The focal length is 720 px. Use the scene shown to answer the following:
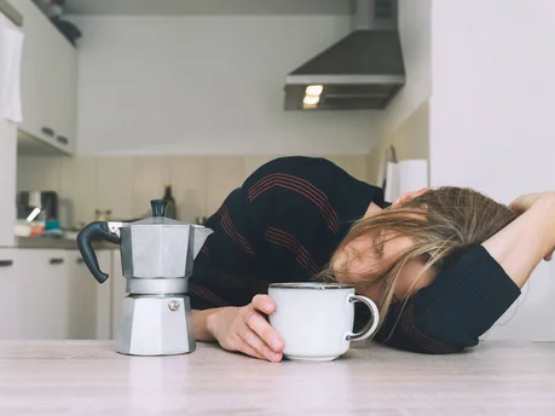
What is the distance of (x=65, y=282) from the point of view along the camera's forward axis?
305 cm

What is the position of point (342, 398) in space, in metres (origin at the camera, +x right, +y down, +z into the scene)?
(0.05, 0.16, 0.60)

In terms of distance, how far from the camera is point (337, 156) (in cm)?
373

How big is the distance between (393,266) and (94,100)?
3145mm

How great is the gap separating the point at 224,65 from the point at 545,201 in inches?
115

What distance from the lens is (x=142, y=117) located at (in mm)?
3773

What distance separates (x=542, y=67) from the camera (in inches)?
78.4

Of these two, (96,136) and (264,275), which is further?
(96,136)

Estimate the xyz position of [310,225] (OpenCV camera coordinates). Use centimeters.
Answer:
(5, 3, 109)

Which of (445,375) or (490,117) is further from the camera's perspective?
(490,117)

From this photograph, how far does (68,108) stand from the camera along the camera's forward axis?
3.61 m

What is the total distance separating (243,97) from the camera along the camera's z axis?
3756 mm

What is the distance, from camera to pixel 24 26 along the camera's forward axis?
9.42ft

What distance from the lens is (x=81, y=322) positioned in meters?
3.20

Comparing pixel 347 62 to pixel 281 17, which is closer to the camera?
pixel 347 62

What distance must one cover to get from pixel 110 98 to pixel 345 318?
3202 mm

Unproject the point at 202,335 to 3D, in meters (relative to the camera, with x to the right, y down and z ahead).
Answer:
(-0.10, 0.18, 1.00)

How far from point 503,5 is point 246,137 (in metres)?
1.91

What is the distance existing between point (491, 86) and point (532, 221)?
3.74 ft

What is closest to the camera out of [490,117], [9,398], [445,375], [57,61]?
[9,398]

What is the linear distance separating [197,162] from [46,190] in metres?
0.79

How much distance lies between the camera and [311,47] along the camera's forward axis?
3779 mm

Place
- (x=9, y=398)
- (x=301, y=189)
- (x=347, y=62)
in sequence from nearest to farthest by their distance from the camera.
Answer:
(x=9, y=398)
(x=301, y=189)
(x=347, y=62)
